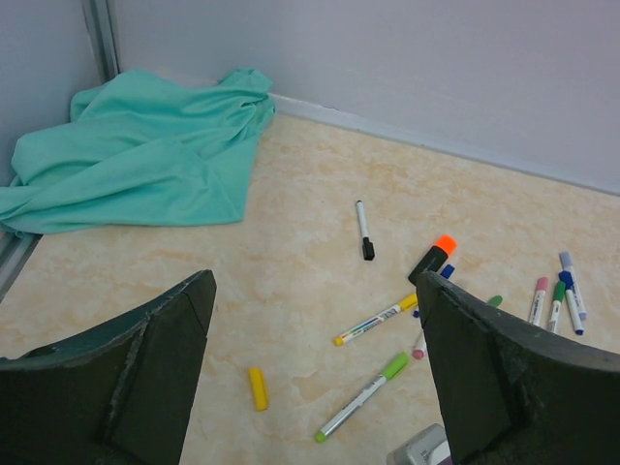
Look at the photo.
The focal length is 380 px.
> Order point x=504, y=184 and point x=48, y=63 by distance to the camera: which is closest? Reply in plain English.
Of point x=504, y=184 and point x=48, y=63, the one in front from the camera's view is point x=48, y=63.
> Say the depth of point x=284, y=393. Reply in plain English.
The depth of point x=284, y=393 is 391 millimetres.
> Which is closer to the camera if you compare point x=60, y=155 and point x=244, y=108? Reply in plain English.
In the comparison between point x=60, y=155 and point x=244, y=108, the closer to the camera is point x=60, y=155.
